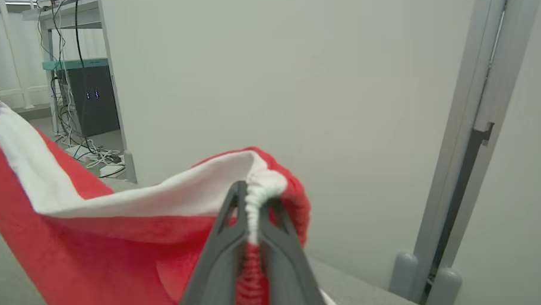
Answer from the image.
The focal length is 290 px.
<question>depth from camera for pixel (383,189)
Reply in plain English.</question>
<answer>Along the camera's viewing axis, pixel (383,189) is 54.6 centimeters out.</answer>
<question>depth from camera for pixel (301,146)
Reply in plain English.</question>
<answer>Along the camera's viewing axis, pixel (301,146) is 62.2 centimeters out.</answer>
<question>depth from camera for pixel (160,124)
Reply in plain English.</question>
<answer>Along the camera's viewing axis, pixel (160,124) is 89.7 centimeters out.</answer>
<question>depth from camera for pixel (434,151)
Reply in plain English.</question>
<answer>Along the camera's viewing axis, pixel (434,151) is 48.5 centimeters out.</answer>
<question>depth from camera for pixel (454,80)
Reply in plain English.</question>
<answer>Along the camera's viewing axis, pixel (454,80) is 44.7 centimeters out.</answer>
<question>depth from camera for pixel (207,96)
Reply in plain English.</question>
<answer>Along the camera's viewing axis, pixel (207,96) is 74.4 centimeters out.</answer>
